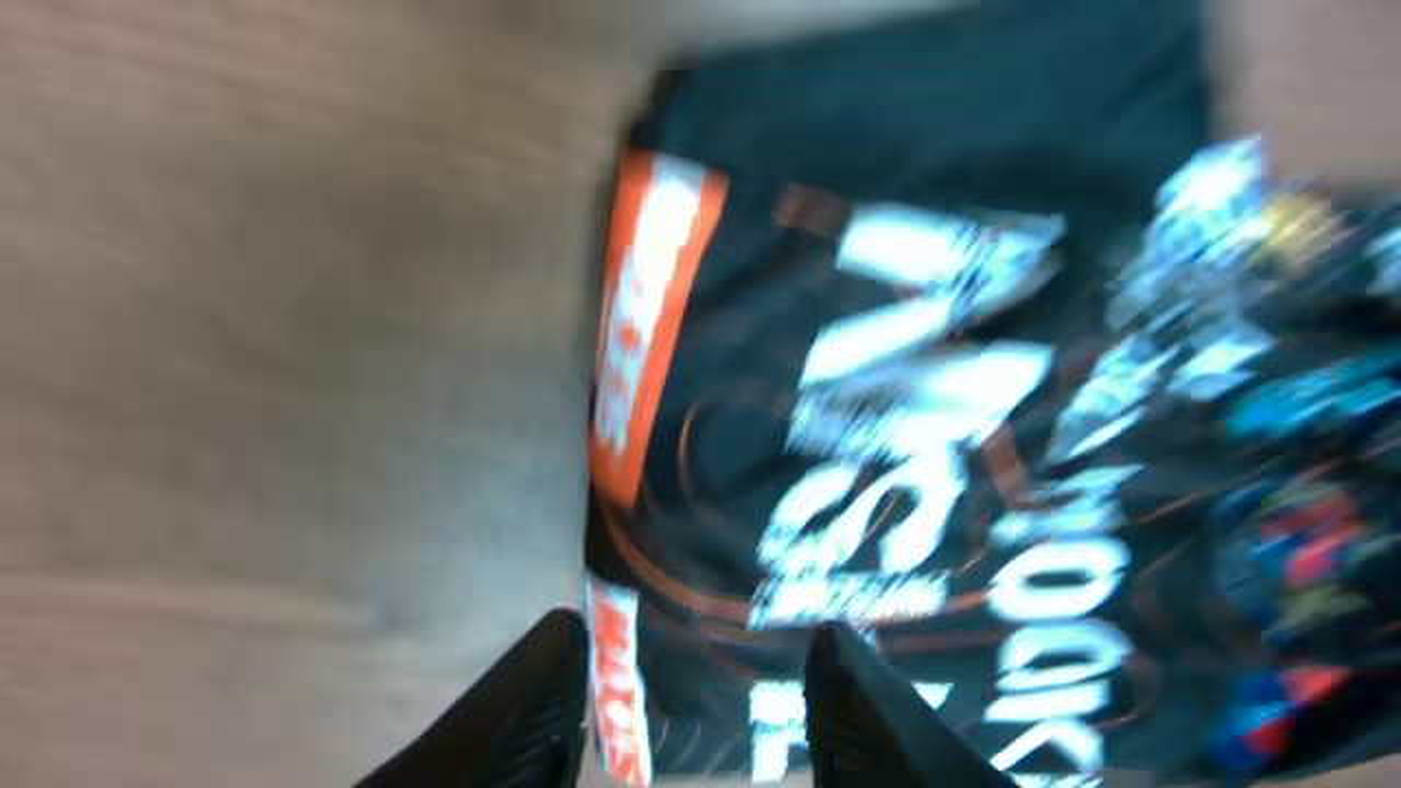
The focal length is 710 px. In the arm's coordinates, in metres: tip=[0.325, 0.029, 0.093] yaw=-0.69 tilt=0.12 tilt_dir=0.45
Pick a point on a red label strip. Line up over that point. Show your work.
Red label strip: pixel (646, 287)
Spot straight below the gripper: (682, 429)
Offset right in the image ≈ -0.008 m
Offset up in the image ≈ 0.033 m
Image right, in the arm's axes = (cos(yaw), sin(yaw)) = (cos(-0.69), sin(-0.69)) = (0.771, -0.637)
Image up, in the arm's axes = (-sin(yaw), cos(yaw)) = (0.637, 0.771)
Move = offset right × image right + offset up × image up = -0.008 × (0.771, -0.637) + 0.033 × (0.637, 0.771) = (0.015, 0.031) m
Target = tip + move = (0.325, 0.029) + (0.015, 0.031) = (0.340, 0.060) m
Distance to move = √(0.015² + 0.031²) = 0.034 m
Lined up to begin with (within 0.02 m)? 0.034 ≥ 0.02, so no
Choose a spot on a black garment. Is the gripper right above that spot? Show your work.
Black garment: pixel (920, 416)
Spot straight below the gripper: (682, 429)
Offset right in the image ≈ 0.058 m
Offset up in the image ≈ 0.002 m
Image right, in the arm's axes = (cos(yaw), sin(yaw)) = (cos(-0.69), sin(-0.69)) = (0.771, -0.637)
Image up, in the arm's axes = (-sin(yaw), cos(yaw)) = (0.637, 0.771)
Move = offset right × image right + offset up × image up = 0.058 × (0.771, -0.637) + 0.002 × (0.637, 0.771) = (0.046, -0.035) m
Target = tip + move = (0.325, 0.029) + (0.046, -0.035) = (0.371, -0.006) m
Distance to move = √(0.046² + (-0.035)²) = 0.058 m
Lined up (within 0.02 m)? 0.058 ≥ 0.02, so no
